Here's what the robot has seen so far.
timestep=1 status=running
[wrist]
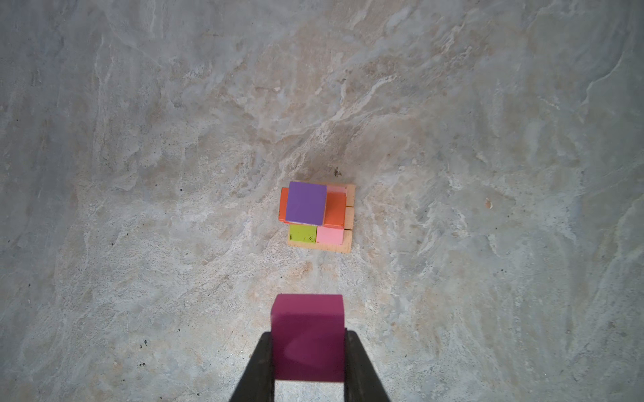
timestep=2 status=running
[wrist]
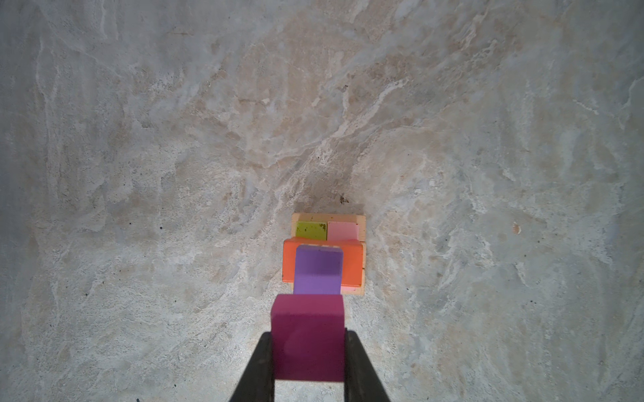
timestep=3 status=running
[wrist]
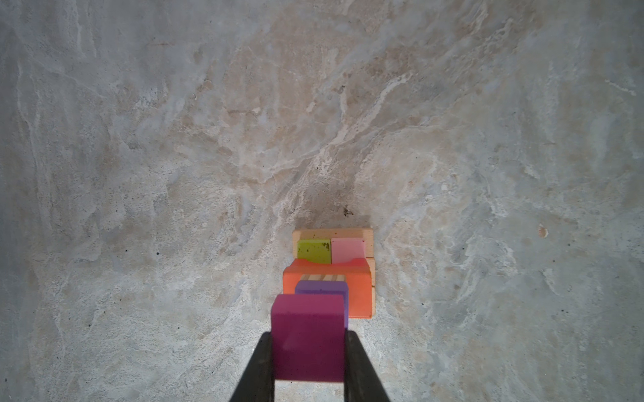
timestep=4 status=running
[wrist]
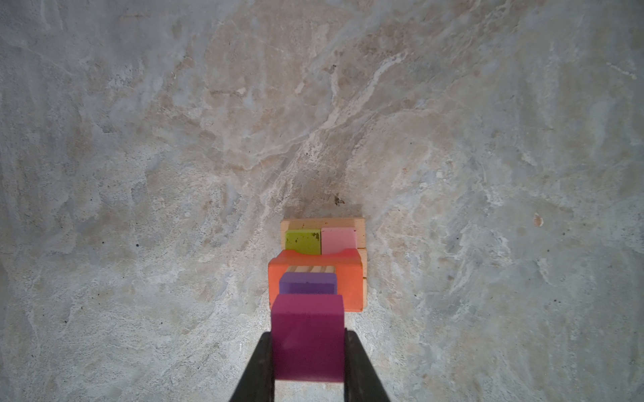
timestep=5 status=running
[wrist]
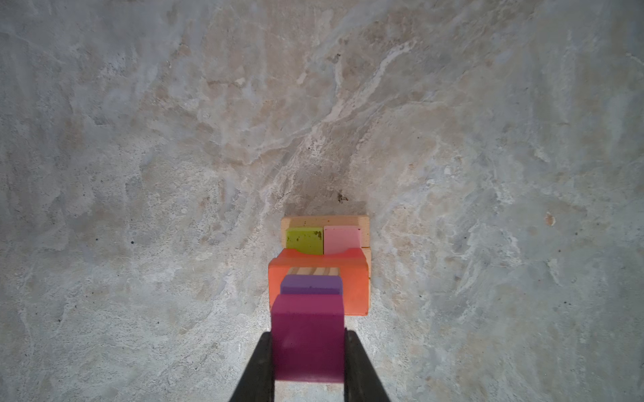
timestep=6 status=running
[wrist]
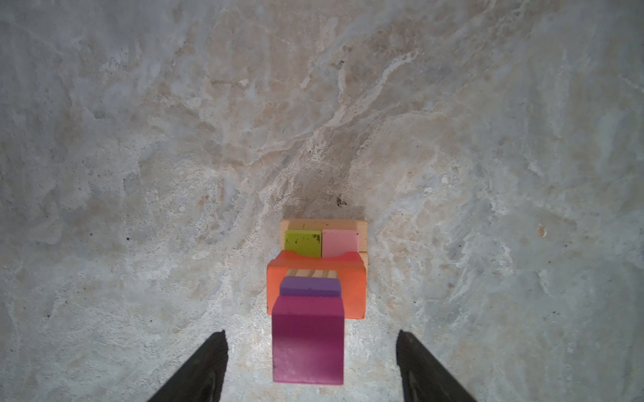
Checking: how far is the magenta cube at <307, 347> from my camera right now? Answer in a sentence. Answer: The photo places the magenta cube at <307, 347> at a depth of 9.8 cm.
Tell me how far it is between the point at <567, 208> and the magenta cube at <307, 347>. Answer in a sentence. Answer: From the point at <567, 208> to the magenta cube at <307, 347> it is 24.8 cm.
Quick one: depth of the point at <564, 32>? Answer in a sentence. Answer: From where the picture was taken, the point at <564, 32> is about 18.1 cm away.
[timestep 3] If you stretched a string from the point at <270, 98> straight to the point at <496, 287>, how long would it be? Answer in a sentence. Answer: The point at <270, 98> and the point at <496, 287> are 27.6 cm apart.
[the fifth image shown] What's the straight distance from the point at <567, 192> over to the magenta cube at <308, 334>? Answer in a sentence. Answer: The vector from the point at <567, 192> to the magenta cube at <308, 334> has a length of 24.3 cm.
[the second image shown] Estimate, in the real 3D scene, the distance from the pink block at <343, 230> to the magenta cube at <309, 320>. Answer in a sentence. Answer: Between the pink block at <343, 230> and the magenta cube at <309, 320>, the distance is 12.6 cm.
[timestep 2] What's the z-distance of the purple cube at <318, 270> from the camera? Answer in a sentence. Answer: In camera coordinates, the purple cube at <318, 270> has a depth of 14.1 cm.
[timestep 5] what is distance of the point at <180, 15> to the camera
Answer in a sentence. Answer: The camera is separated from the point at <180, 15> by 19.9 cm.
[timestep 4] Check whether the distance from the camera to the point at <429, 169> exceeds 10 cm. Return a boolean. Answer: true
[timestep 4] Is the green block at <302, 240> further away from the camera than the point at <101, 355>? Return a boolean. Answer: false
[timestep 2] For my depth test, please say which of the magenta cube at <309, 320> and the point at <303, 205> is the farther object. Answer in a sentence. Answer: Comparing the point at <303, 205> and the magenta cube at <309, 320>, the more distant object is the point at <303, 205>.
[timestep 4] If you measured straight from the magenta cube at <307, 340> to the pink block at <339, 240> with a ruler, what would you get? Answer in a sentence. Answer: The vector from the magenta cube at <307, 340> to the pink block at <339, 240> has a length of 10.1 cm.
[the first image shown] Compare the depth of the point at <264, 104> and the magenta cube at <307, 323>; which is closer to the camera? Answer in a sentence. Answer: Between the point at <264, 104> and the magenta cube at <307, 323>, the lens is nearest to the magenta cube at <307, 323>.
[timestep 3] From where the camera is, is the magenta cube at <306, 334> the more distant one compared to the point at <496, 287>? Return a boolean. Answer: false
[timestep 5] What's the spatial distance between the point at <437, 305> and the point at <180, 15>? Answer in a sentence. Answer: Going straight from the point at <437, 305> to the point at <180, 15> covers 33.3 cm.
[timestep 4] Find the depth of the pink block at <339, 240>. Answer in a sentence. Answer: From the look of it, the pink block at <339, 240> is 18.2 cm from the camera.
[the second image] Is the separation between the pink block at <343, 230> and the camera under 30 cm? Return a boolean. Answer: true
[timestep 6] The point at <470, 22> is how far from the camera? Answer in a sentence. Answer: The camera is separated from the point at <470, 22> by 18.5 cm.
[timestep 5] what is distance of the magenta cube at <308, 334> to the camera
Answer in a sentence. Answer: The distance between the lens and the magenta cube at <308, 334> is 8.9 cm.
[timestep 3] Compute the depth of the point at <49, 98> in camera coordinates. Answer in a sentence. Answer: Along the camera's viewing axis, the point at <49, 98> is 25.3 cm out.
